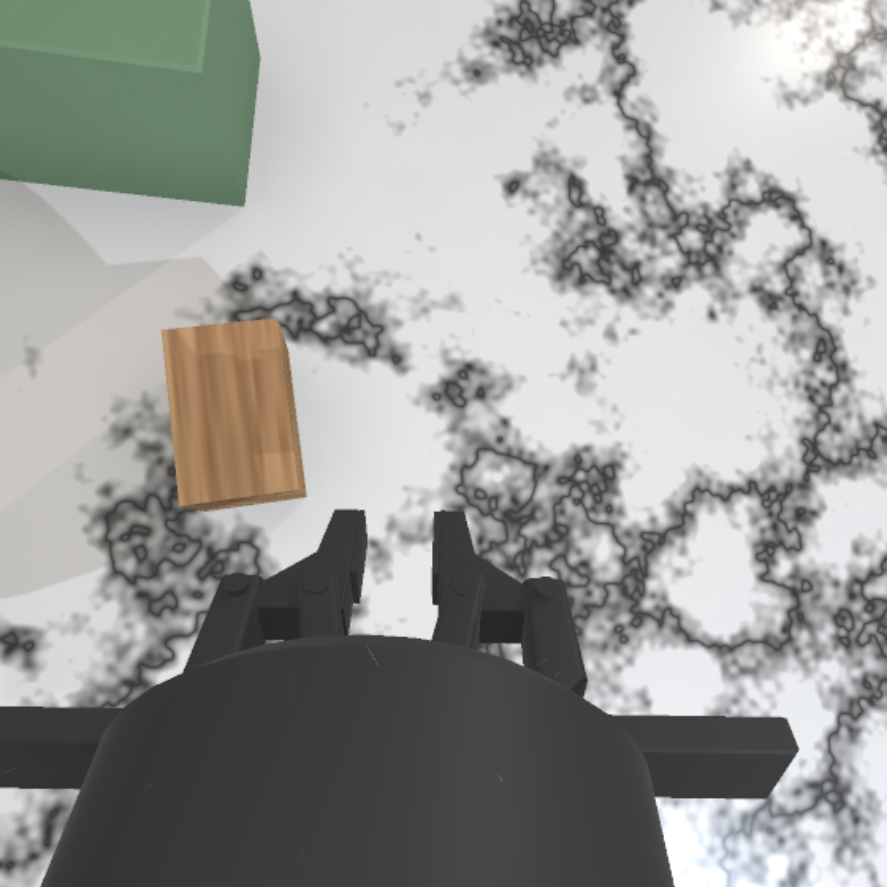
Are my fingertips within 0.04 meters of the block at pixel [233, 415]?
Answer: no
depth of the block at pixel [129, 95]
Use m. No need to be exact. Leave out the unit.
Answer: 0.18
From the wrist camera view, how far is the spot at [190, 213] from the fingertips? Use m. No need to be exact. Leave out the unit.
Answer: 0.15
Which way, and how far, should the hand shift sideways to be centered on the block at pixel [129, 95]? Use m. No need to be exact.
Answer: left: 0.07
